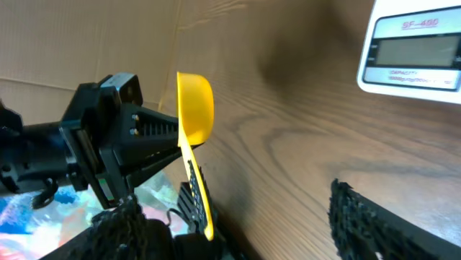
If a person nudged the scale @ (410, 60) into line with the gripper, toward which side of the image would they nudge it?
left

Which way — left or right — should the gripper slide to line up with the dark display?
right

